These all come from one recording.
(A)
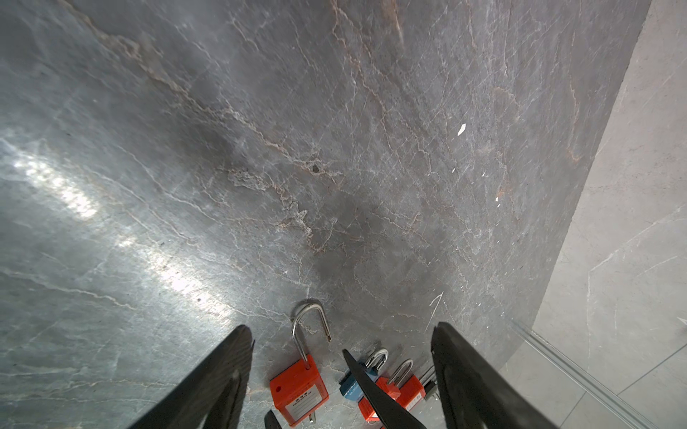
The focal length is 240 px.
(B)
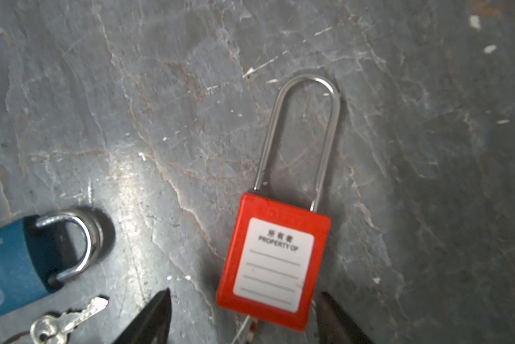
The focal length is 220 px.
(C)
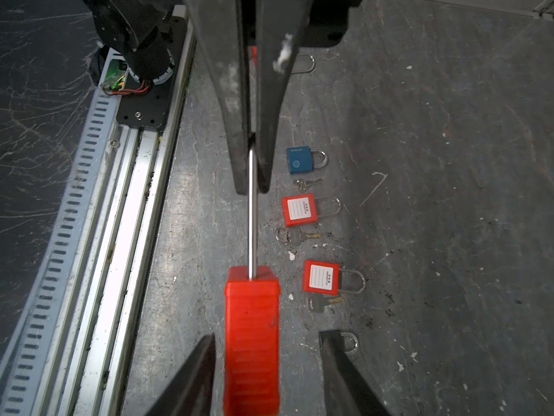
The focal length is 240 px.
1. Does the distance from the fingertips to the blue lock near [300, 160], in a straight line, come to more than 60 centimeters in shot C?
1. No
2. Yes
1
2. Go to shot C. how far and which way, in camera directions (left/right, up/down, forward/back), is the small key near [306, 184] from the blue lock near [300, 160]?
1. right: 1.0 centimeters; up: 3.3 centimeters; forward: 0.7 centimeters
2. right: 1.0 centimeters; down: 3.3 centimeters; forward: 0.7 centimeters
2
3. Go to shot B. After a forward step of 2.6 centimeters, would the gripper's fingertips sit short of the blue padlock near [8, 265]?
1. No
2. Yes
1
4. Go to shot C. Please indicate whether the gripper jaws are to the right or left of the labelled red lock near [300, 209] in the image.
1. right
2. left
2
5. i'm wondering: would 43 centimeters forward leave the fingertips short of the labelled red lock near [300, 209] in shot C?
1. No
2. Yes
1
